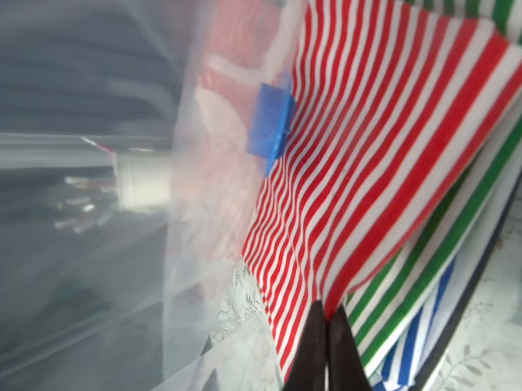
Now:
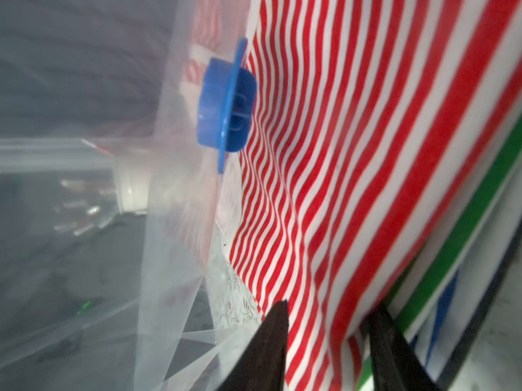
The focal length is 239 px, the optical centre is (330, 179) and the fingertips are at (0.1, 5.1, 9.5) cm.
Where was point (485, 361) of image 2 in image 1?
[475, 326]
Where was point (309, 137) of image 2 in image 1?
[320, 146]
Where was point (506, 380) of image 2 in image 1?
[491, 339]
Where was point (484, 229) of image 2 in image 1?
[476, 224]
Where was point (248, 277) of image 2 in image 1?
[256, 269]
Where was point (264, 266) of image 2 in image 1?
[270, 258]
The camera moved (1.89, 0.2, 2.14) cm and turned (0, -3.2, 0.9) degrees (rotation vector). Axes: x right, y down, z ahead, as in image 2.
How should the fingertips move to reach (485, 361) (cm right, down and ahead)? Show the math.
Match in image 1: (475, 326)
Lens distortion: small
With the camera's turn undone = (475, 326) rotated by (0, 3.2, -0.9) degrees = (496, 329)
Parallax in y = 329 − 361 = -32 px
Pixels from centre = 329 − 179 = 150 px
Depth = (focal length × move down − pixels from centre × move ahead) / parallax = (239 × 0.2 − 150 × 2.14) / (-32) = (47.8 − 321) / (-32) = -273.2 / (-32) = 8.5 cm
Right of the camera ≈ 5.6 cm
Down from the camera ≈ 6.1 cm
From the fingertips = (right, down, depth) − fingertips = (5.6, 6.1, 8.5) − (0.1, 5.1, 9.5) = (5.5, 1.0, -1.0) cm
Would the fingertips close on that exact spot? no
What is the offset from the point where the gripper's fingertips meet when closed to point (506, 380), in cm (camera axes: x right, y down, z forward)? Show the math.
Match in image 1: (491, 339)
Lens distortion: small
With the camera's turn undone = (491, 339) rotated by (0, 3.2, -0.9) degrees = (514, 343)
Parallax in y = 343 − 380 = -37 px
Pixels from centre = 343 − 179 = 164 px
Depth = (focal length × move down − pixels from centre × move ahead) / parallax = (239 × 0.2 − 164 × 2.14) / (-37) = (47.8 − 350.96) / (-37) = -303.16 / (-37) = 8.2 cm
Right of the camera ≈ 6.1 cm
Down from the camera ≈ 6.5 cm
From the fingertips = (right, down, depth) − fingertips = (6.1, 6.5, 8.2) − (0.1, 5.1, 9.5) = (6.0, 1.4, -1.3) cm
Would the fingertips close on that exact spot? no
